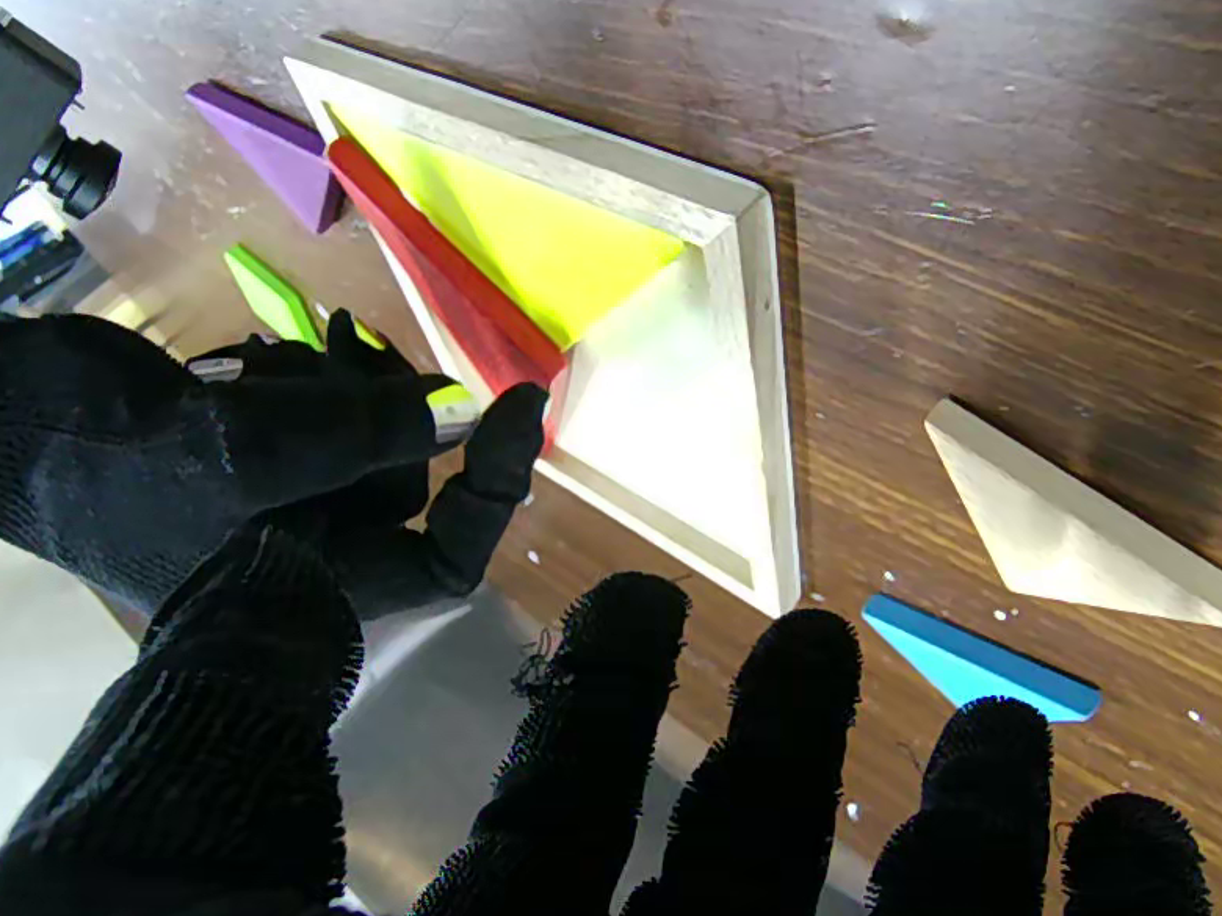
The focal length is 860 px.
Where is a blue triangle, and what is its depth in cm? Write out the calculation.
Position in the image: (976, 666)
Opposite edges: (868, 626), (1084, 721)
Apparent span = sqrt((1084 - 868)^2 + (721 - 626)^2) = 236 px
Actual span ≈ 6.7 cm
Distance = focal length * actual span / apparent span = 860 * 6.7 / 236 = 24.4 cm
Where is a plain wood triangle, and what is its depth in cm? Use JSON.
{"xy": [1070, 531], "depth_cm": 17.2}
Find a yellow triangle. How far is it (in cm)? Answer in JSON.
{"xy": [538, 237], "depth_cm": 22.6}
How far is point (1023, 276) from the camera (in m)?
0.146
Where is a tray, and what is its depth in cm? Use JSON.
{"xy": [757, 378], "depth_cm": 20.5}
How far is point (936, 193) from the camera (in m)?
0.145
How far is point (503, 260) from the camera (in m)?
0.251
